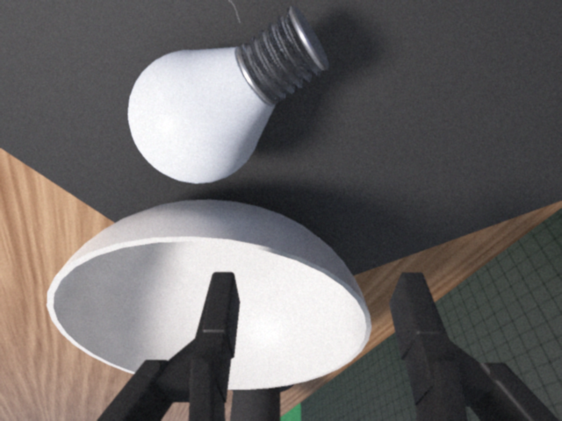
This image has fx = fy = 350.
Input: What's the z-distance of the bulb near 219,99 from the camera? (Unit: millimeters) No need to be exact.
Output: 128 millimetres.
Input: For this image, determine the depth of point 420,172. (Unit: millimeters) No need to be exact.
Output: 207 millimetres.
Input: For this image, determine the depth of point 435,78. (Unit: millimeters) No need to be exact.
Output: 167 millimetres.
Input: Quick sanity check: the bowl near 173,281 more than 400 millimetres out from the camera? Answer yes or no.
Output: No.
Input: Let me know the depth of point 86,119. (Unit: millimeters) No need to be exact.
Output: 185 millimetres.
Input: Between point 453,317 and point 52,208, which is further from where the shot was taken?
Output: Point 453,317.
Input: The bowl near 173,281 is how far from the bulb near 219,99? (Unit: millimeters) No need to be exact.
Output: 188 millimetres.
